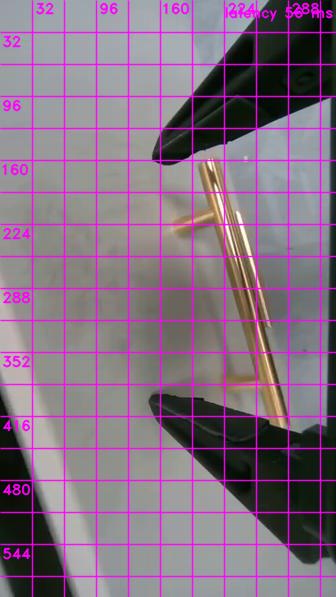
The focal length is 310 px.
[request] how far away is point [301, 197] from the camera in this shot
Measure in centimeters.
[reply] In camera coordinates, point [301, 197] has a depth of 55.3 centimetres.
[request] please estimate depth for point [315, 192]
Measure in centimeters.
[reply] The depth of point [315, 192] is 54.0 centimetres.
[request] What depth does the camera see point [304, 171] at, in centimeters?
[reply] Point [304, 171] has a depth from the camera of 54.1 centimetres.
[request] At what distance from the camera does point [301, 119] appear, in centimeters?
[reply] The camera is separated from point [301, 119] by 52.9 centimetres.
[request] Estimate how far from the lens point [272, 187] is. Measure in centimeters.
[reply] From the lens, point [272, 187] is about 57.5 centimetres away.
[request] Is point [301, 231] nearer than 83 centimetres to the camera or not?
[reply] yes
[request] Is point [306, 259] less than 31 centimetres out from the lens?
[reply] no
